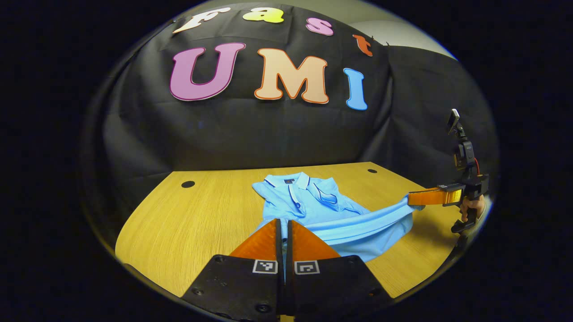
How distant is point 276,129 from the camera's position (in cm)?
55.3

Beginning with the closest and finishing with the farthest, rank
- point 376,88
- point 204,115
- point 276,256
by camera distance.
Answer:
point 276,256, point 204,115, point 376,88

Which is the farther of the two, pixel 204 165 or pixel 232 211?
pixel 204 165

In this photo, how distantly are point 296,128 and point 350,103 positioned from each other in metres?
0.319

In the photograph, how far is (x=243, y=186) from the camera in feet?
1.474

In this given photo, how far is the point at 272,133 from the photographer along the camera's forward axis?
1.819 feet

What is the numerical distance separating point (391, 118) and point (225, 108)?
944 millimetres

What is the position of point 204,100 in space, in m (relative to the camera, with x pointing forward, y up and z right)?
(0.425, 0.278, -0.306)

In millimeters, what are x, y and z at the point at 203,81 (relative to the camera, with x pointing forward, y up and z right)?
(385, 362, -313)

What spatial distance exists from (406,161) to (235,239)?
0.895m

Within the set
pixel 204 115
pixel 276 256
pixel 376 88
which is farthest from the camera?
pixel 376 88

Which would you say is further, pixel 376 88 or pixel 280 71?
pixel 376 88

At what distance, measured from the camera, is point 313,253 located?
0.262ft

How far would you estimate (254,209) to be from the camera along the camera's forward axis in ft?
1.089

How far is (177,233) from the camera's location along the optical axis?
204 mm

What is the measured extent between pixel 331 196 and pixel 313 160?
0.992 ft

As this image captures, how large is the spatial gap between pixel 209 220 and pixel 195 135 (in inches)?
15.01

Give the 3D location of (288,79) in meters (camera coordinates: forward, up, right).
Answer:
(0.477, 0.389, 0.013)

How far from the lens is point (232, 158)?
0.551 m

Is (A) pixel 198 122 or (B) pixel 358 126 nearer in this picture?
(A) pixel 198 122

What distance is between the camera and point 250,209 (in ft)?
1.080

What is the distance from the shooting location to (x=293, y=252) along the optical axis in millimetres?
82

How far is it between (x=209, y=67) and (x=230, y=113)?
25.4 centimetres
